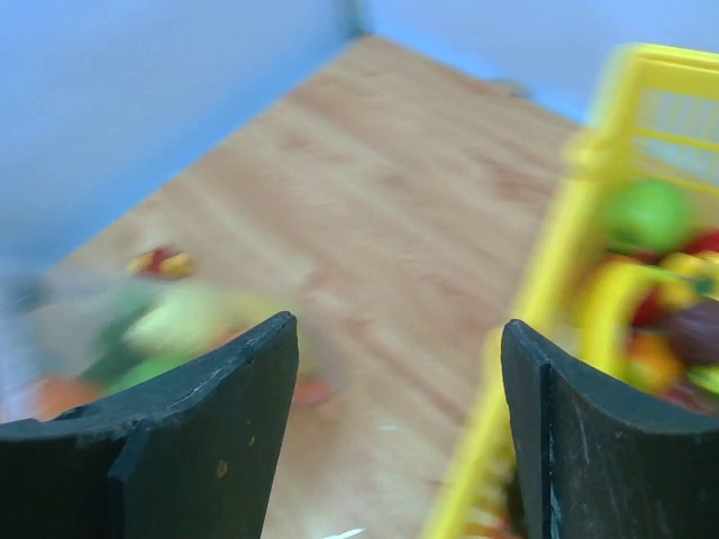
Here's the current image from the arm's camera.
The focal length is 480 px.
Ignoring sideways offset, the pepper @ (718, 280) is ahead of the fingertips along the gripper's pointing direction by 177 mm.
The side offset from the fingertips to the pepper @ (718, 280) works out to 267 mm right.
